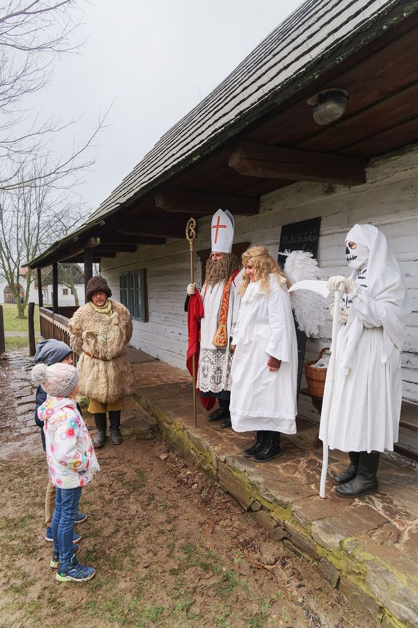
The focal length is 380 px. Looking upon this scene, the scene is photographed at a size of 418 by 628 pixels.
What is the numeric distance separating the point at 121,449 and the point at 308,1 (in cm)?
720

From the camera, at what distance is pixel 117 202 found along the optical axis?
5.17m

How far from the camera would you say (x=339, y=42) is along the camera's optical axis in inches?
72.4

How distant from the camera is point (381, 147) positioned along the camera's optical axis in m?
3.16

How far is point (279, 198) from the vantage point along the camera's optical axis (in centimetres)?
453

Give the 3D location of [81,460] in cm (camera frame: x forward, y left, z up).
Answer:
(237, 81, -92)

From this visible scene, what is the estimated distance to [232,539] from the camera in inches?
111

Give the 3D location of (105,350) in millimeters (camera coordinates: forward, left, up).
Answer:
(4061, 1121, -392)

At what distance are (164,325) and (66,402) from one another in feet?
18.9

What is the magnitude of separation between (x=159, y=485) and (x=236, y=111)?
3510mm

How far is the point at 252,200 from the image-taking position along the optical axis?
4807 mm

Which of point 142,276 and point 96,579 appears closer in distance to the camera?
point 96,579

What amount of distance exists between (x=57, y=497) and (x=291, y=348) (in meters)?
1.99

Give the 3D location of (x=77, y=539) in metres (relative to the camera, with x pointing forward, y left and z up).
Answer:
(2.80, 0.98, -1.69)

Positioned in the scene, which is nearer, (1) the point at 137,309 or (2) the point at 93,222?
(2) the point at 93,222

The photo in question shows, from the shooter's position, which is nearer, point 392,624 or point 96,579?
point 392,624

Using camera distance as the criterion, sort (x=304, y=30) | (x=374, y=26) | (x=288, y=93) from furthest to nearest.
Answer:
(x=304, y=30) → (x=288, y=93) → (x=374, y=26)

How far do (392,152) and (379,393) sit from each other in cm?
211

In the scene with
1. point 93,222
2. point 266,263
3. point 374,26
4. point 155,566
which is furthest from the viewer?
point 93,222

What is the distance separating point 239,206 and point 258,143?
180 centimetres

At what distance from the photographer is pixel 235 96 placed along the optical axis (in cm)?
440

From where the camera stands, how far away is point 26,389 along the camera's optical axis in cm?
714

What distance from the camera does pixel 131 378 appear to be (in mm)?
4326
